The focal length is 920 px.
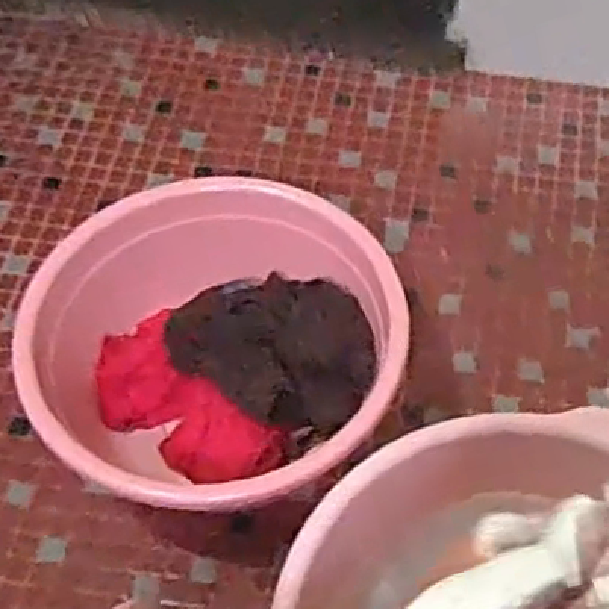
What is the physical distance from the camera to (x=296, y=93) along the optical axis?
1226 mm

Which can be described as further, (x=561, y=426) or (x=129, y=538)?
(x=129, y=538)

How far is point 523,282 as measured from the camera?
3.434 ft

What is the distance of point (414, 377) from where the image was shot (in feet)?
3.210

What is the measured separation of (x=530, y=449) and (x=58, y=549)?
47.6 cm

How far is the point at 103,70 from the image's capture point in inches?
49.70

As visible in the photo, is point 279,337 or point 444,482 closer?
point 444,482

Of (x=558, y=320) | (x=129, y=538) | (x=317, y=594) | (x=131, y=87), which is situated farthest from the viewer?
(x=131, y=87)

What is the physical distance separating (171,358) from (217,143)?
345mm

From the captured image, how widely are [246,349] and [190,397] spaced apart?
0.239ft

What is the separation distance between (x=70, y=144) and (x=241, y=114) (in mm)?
211

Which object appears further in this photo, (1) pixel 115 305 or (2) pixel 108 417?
(1) pixel 115 305

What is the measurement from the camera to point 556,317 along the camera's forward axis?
3.356 ft

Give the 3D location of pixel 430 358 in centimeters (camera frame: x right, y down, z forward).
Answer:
(13.8, 5.9, 99.4)

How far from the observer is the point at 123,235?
0.937 meters

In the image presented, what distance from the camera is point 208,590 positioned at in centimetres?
86.1

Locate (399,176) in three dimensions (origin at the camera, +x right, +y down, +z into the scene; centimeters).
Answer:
(11.7, -15.3, 112.8)

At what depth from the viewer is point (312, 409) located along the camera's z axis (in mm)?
907

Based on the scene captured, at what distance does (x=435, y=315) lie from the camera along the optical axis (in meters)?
1.027

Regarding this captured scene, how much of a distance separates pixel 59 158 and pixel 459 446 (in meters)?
0.706

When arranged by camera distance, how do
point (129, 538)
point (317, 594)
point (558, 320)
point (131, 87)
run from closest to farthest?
1. point (317, 594)
2. point (129, 538)
3. point (558, 320)
4. point (131, 87)

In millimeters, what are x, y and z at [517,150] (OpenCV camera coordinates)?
(267, -191, 1151)

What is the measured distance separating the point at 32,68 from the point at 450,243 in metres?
0.591
